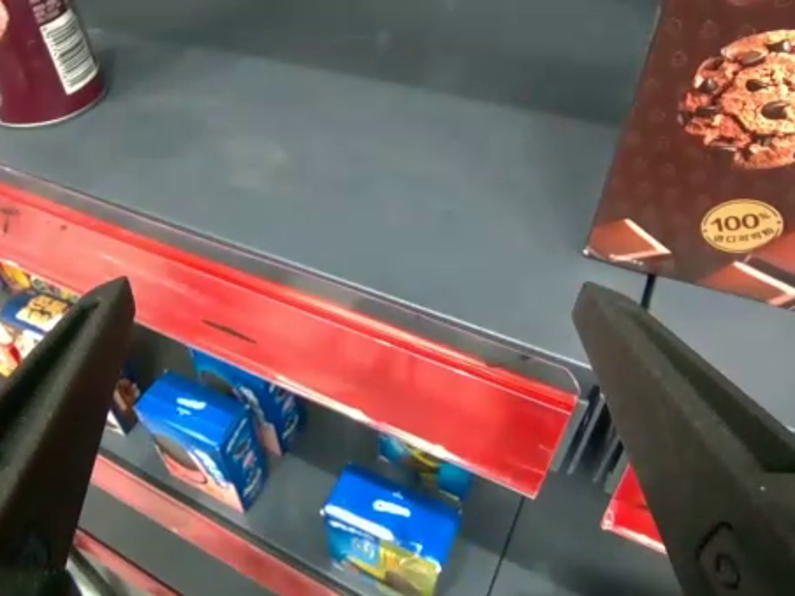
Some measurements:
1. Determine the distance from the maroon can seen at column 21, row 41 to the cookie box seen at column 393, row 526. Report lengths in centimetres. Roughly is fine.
39
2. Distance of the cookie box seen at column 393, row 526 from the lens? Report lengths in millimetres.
433
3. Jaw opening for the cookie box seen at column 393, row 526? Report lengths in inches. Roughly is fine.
4
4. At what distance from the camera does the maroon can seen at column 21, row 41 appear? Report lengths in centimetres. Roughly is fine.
27
